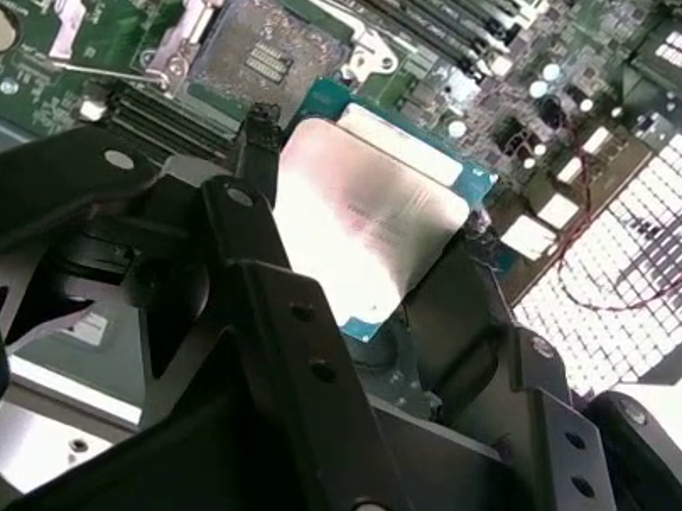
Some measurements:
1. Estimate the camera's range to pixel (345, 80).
About 0.320 m.
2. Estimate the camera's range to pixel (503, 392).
About 0.110 m.
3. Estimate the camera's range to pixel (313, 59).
About 0.314 m.
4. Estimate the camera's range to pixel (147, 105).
About 0.319 m.
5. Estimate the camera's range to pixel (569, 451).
About 0.091 m.
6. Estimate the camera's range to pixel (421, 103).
About 0.323 m.
